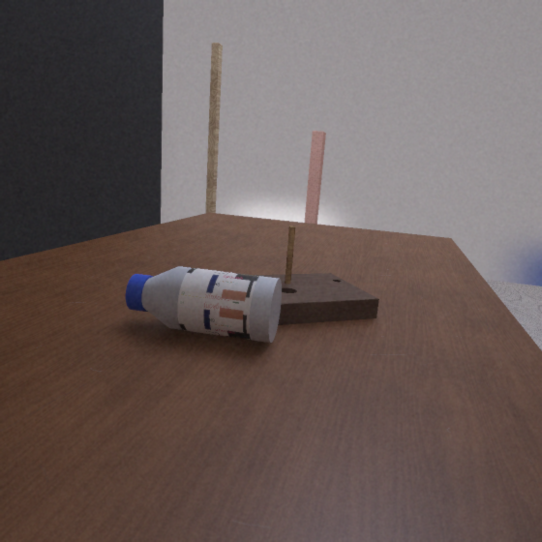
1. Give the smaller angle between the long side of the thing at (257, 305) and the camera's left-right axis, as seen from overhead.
~11°
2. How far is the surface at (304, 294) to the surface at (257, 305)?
~10cm
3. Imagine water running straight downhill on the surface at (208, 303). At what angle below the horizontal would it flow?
~74°
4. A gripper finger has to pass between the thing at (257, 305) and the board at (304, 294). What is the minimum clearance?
~1cm
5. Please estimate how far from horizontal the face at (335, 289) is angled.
~0°
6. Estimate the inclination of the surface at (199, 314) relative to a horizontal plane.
~85°
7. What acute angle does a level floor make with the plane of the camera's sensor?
~76°
